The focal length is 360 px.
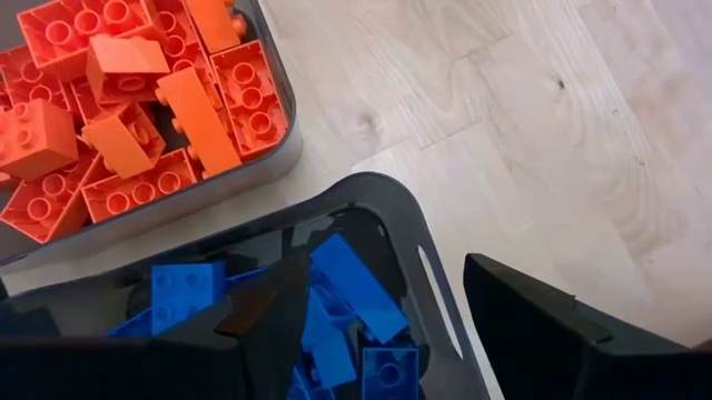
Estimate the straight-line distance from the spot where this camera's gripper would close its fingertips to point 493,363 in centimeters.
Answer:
3.7

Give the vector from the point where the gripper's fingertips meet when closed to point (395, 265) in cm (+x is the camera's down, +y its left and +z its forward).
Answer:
(2.2, -1.4, 12.6)

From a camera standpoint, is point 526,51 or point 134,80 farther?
point 526,51

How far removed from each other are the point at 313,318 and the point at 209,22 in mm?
180

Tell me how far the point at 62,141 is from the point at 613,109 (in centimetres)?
34.0

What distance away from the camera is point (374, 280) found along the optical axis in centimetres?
20.1

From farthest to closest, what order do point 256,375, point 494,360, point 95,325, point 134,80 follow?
point 95,325 > point 134,80 > point 494,360 > point 256,375

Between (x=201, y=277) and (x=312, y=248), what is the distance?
0.07m

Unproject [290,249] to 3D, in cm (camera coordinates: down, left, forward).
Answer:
(3.0, 4.4, 23.5)

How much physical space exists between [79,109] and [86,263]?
10.1cm

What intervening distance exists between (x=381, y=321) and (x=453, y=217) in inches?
3.36

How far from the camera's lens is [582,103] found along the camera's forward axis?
243mm

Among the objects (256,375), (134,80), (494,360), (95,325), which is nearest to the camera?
(256,375)

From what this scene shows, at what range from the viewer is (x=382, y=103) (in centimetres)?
24.3

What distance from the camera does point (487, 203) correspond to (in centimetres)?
23.9

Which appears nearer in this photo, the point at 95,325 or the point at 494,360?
the point at 494,360

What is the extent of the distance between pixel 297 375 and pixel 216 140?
0.436 feet

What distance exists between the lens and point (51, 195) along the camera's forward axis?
208 mm

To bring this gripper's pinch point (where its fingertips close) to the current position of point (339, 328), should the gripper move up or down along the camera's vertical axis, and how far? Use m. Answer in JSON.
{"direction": "down", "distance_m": 0.052}

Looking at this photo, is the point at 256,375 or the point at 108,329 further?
the point at 108,329

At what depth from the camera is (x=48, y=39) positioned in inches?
7.48

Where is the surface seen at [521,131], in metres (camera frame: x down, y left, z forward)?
(-0.048, -0.110, 0.242)

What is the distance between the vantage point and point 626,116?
0.794 ft

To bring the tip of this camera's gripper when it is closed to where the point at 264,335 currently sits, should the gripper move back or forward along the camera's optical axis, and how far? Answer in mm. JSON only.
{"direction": "back", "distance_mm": 44}

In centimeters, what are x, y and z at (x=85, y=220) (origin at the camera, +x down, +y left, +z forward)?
(1.1, 16.9, 22.1)

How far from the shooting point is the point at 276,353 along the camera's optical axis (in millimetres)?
73

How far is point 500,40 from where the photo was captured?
245 millimetres
